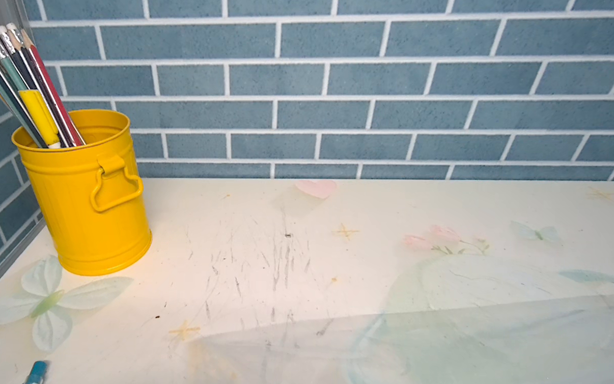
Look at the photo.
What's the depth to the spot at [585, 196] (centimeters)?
Around 51.1 centimeters.
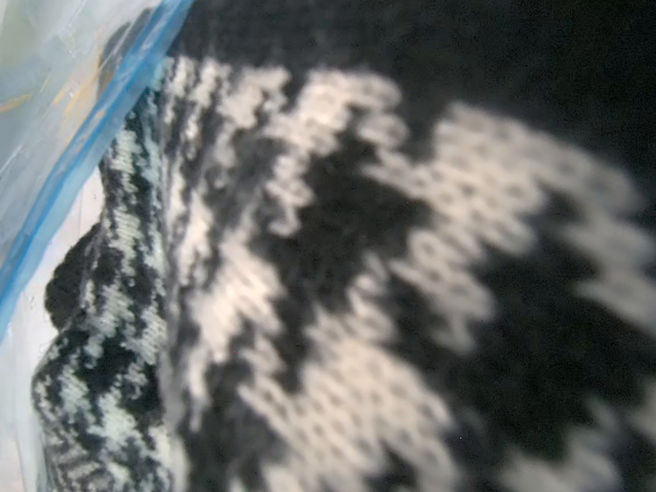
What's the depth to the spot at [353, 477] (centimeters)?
Around 5.1 centimeters.
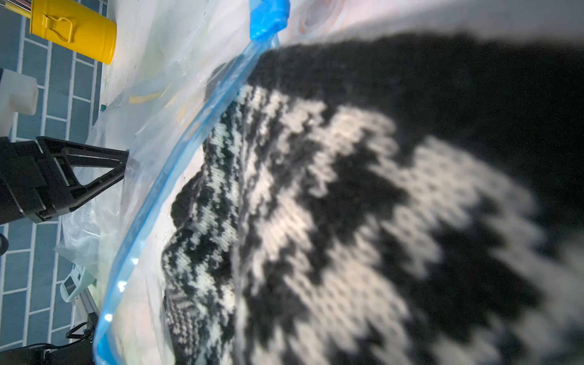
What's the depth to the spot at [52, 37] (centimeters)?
Around 38.9 centimeters.
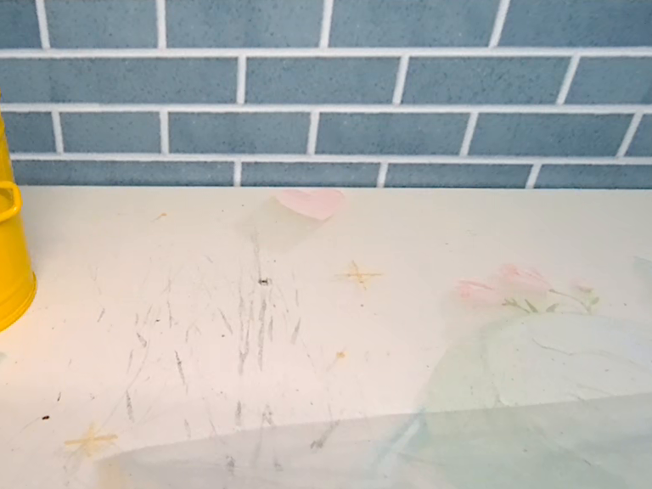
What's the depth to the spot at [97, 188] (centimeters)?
Around 45.8 centimeters.
